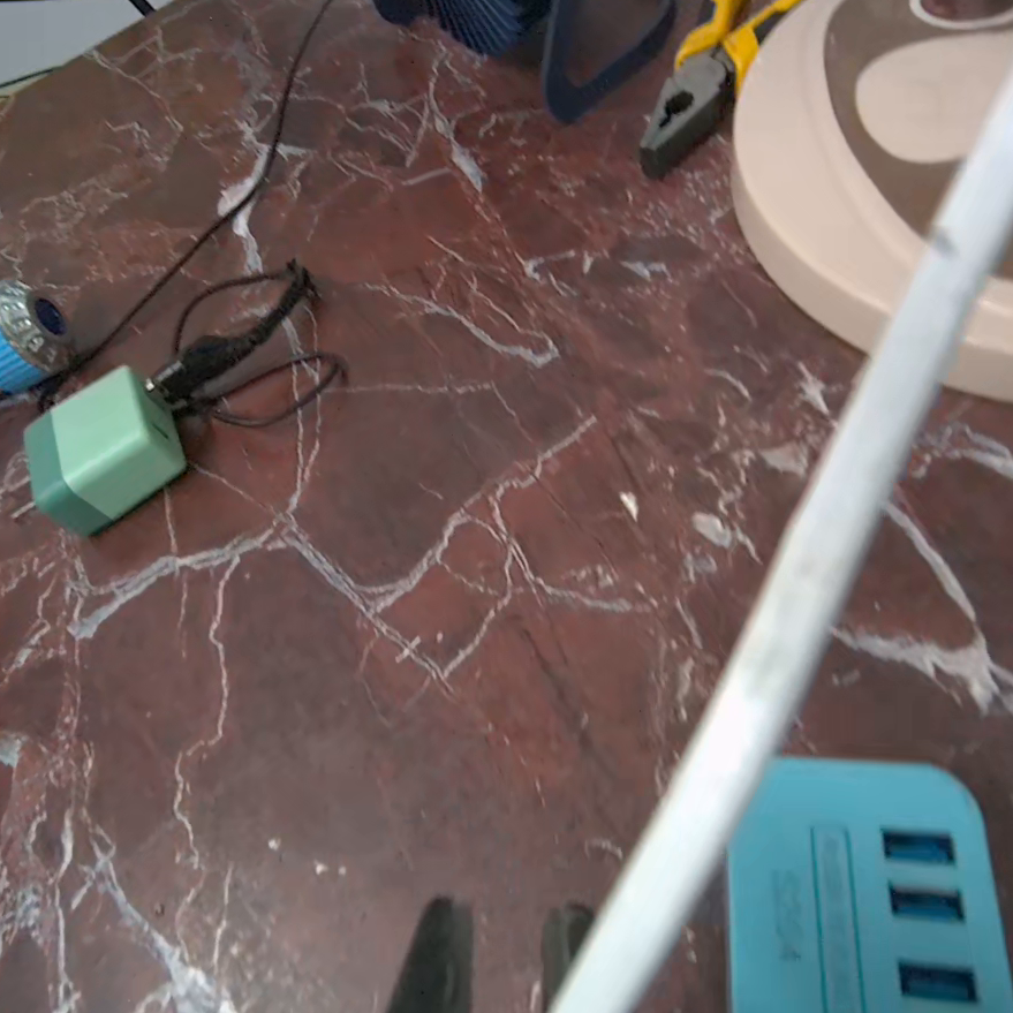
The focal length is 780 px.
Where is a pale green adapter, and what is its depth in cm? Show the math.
Pixel: (105, 455)
Opposite edges: (63, 401), (136, 506)
Size in pixels = sqrt((136 - 63)^2 + (506 - 401)^2) = 128 px
Real size: about 4.5 cm
Distance from the camera = focal length * real size / size in pixels = 780 * 4.5 / 128 = 27.4 cm
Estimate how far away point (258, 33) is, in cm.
45.1
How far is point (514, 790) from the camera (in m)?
0.207
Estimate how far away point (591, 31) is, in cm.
36.6
